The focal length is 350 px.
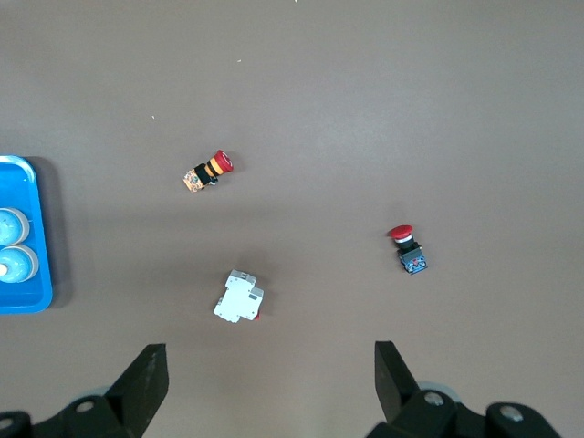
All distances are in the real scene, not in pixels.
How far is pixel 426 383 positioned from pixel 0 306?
764 millimetres

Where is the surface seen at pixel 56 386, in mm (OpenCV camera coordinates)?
(-441, 308, 648)

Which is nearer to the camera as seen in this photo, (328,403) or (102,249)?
(102,249)

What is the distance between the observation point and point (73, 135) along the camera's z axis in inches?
22.74

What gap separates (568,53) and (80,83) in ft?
2.58

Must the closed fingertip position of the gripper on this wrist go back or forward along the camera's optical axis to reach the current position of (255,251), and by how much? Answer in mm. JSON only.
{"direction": "forward", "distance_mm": 447}

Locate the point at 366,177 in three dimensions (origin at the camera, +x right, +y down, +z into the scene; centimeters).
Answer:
(12.1, -7.2, 59.2)

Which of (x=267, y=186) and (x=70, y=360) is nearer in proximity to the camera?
(x=267, y=186)

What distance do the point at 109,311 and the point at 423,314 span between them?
1.847ft

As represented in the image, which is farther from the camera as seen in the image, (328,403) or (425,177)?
(328,403)

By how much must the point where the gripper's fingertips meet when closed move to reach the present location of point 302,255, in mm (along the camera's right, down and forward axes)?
(25, 2, 449)

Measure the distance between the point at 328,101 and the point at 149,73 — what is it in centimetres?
29.1

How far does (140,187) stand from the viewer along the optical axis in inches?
23.29

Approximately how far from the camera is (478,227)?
606 mm

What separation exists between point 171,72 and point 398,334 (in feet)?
1.94

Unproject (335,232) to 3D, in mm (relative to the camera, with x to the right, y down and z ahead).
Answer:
(71, 20, 607)

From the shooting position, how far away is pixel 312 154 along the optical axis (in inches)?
23.06

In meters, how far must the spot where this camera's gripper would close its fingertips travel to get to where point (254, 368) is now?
0.53

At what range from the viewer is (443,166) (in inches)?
23.20

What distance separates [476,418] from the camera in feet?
0.34

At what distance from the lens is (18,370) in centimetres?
64.2

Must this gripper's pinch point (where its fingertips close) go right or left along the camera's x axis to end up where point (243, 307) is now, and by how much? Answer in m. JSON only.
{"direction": "left", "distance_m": 0.074}

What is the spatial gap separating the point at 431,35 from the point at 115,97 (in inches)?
20.34

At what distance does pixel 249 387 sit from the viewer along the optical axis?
2.138ft

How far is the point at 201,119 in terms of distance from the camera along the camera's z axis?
1.887 ft
